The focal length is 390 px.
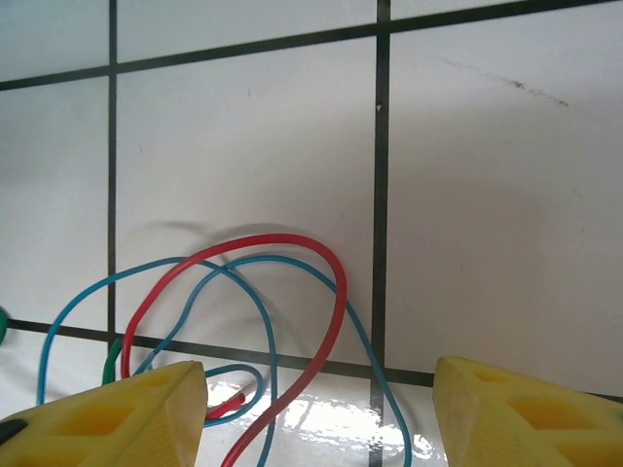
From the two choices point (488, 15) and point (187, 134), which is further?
point (187, 134)

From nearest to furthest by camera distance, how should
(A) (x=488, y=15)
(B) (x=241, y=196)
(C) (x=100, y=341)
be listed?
1. (A) (x=488, y=15)
2. (B) (x=241, y=196)
3. (C) (x=100, y=341)

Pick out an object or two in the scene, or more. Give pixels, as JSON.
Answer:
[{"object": "red cable", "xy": [341, 292]}, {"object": "thinner blue cable", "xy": [273, 352]}]

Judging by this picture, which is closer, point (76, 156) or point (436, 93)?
point (436, 93)

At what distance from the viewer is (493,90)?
0.10 meters

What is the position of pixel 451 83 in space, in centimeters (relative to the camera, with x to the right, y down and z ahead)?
(3.8, -4.2, 10.4)

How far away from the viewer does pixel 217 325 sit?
12.9 centimetres

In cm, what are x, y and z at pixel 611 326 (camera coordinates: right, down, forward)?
(7.4, 2.2, 9.3)

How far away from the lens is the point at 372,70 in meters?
0.11

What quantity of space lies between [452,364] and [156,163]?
114mm

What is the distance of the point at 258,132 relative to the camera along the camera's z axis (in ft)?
0.40

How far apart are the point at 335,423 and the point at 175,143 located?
10.6cm

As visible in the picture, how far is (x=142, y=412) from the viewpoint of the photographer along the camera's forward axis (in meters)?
0.07

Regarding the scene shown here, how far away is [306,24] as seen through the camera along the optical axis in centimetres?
11.7

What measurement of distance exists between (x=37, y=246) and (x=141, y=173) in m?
0.06

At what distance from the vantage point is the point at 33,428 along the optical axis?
62 millimetres

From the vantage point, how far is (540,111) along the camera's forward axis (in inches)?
3.84
